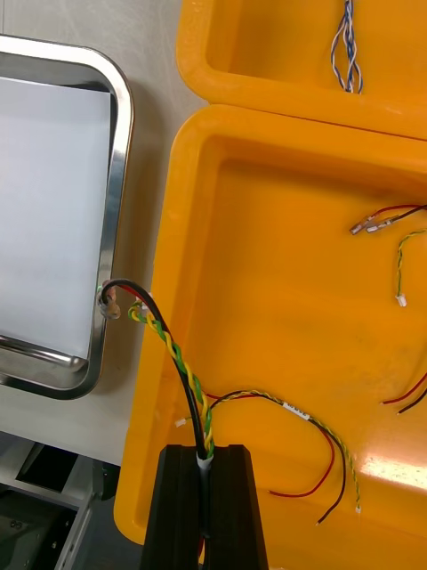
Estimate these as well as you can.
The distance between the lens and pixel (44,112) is 26.0 cm.
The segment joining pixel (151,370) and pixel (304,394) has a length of 13.1 cm.
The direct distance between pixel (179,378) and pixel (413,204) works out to 21.8 cm.
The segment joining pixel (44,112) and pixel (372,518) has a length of 42.2 cm.
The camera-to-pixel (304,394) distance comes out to 28.0 cm.
